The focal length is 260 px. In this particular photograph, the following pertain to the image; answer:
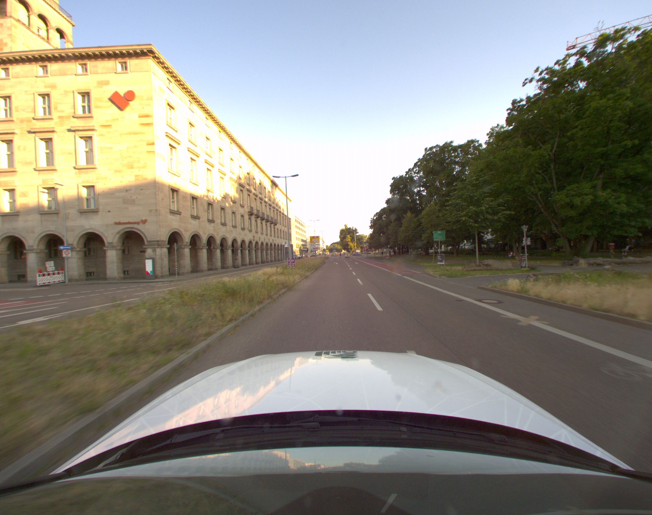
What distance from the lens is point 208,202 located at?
107 feet

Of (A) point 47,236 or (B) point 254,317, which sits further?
(A) point 47,236

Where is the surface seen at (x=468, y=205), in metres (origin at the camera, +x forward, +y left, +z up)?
(19.90, -11.21, 4.03)

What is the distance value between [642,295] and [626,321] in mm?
2202

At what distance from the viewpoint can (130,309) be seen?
7302mm

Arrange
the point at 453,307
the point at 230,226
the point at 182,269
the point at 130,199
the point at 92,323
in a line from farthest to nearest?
the point at 230,226 → the point at 182,269 → the point at 130,199 → the point at 453,307 → the point at 92,323

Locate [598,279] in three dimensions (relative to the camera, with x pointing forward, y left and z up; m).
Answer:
(8.63, -9.35, -0.75)

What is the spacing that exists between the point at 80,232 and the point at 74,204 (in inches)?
99.2

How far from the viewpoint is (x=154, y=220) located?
23.3 meters

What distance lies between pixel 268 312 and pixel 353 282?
7936 mm

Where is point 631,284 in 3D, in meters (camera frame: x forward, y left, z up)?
(8.06, -9.82, -0.85)

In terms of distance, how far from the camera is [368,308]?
7.35 meters

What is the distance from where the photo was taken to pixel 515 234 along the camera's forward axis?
24.8m

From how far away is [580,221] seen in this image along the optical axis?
19.7m

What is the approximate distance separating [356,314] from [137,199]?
2500cm

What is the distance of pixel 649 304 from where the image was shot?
17.9 ft

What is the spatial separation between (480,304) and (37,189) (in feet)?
116

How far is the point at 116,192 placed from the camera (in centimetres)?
2340

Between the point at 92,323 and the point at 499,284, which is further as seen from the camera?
the point at 499,284

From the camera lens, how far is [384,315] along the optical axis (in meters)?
6.52

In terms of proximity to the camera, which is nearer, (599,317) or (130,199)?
(599,317)

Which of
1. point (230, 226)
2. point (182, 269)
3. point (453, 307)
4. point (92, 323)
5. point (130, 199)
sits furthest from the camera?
point (230, 226)

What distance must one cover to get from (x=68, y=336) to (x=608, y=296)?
1200cm
